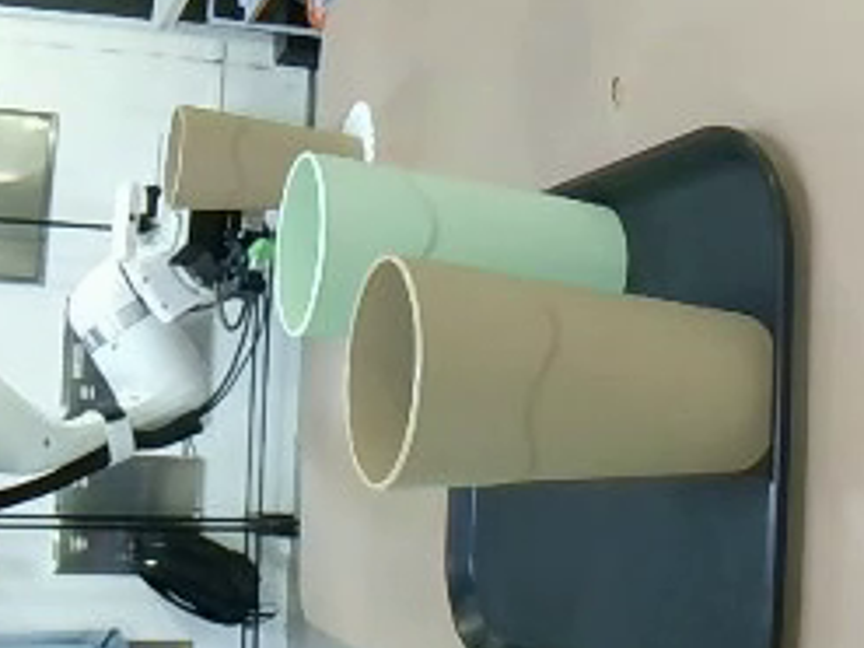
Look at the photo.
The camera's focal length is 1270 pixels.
Input: Is the 5.5 cm opening of the gripper wide enough for the tan cup at (480, 376)? Reply YES or NO.
Output: NO.
Input: Judging by the image, which way, down or up, should the mint cup at (348, 218) go to reach the tan cup at (480, 376)?
Output: down
Input: right or left: where does the tan cup at (480, 376) have to go to get to the mint cup at (348, 218)?
Output: left
